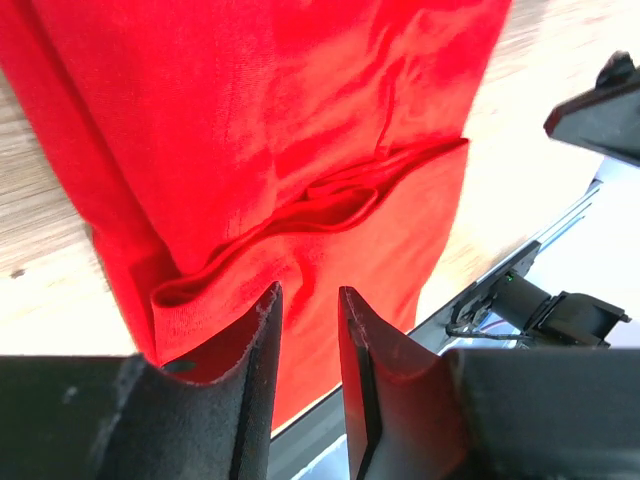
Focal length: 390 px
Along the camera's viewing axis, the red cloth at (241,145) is 15 centimetres out.
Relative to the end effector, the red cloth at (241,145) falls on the left.
